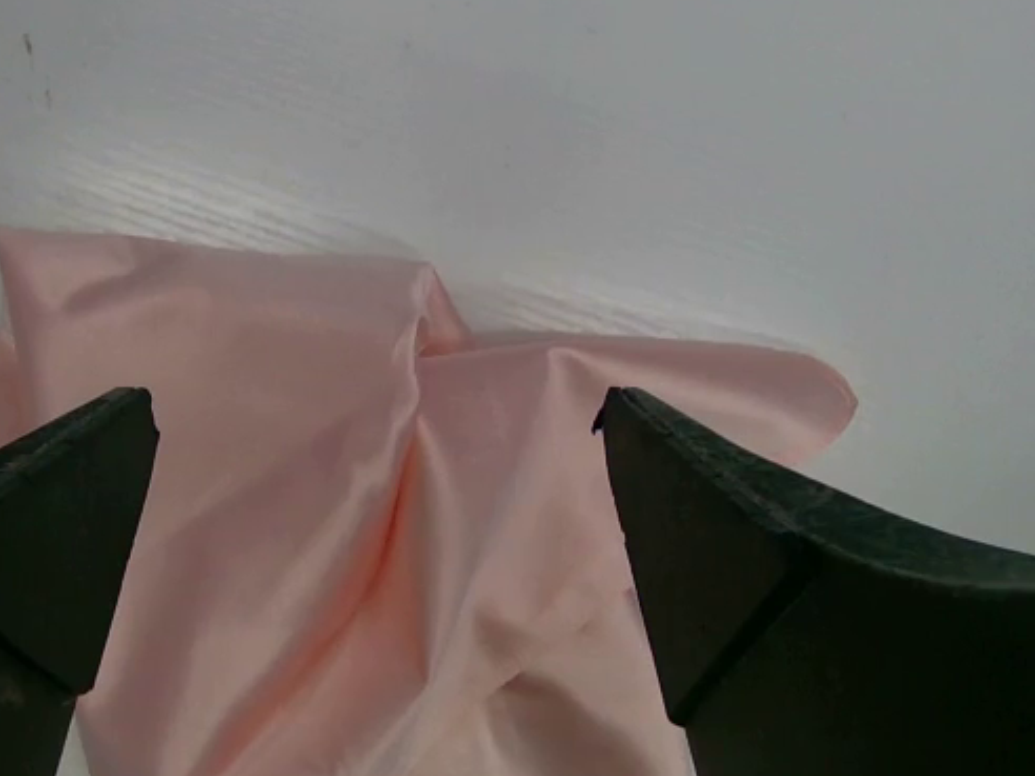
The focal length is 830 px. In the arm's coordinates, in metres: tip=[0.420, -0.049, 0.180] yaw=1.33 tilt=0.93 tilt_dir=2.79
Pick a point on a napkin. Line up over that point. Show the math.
Napkin: pixel (364, 535)
Where the gripper would land: (341, 375)
Gap right in the picture ≈ 0.008 m
Gap up in the picture ≈ -0.052 m
Picture right, in the arm's axes = (cos(yaw), sin(yaw)) = (cos(1.33), sin(1.33)) = (0.238, 0.971)
Picture up, in the arm's axes = (-sin(yaw), cos(yaw)) = (-0.971, 0.238)
Move = gap right × picture right + gap up × picture up = 0.008 × (0.238, 0.971) + (-0.052) × (-0.971, 0.238) = (0.052, -0.005) m
Target = tip + move = (0.420, -0.049) + (0.052, -0.005) = (0.472, -0.054) m
Length of the move = √(0.052² + (-0.005)²) = 0.052 m
Lined up already (within 0.02 m)? 0.052 ≥ 0.02, so no
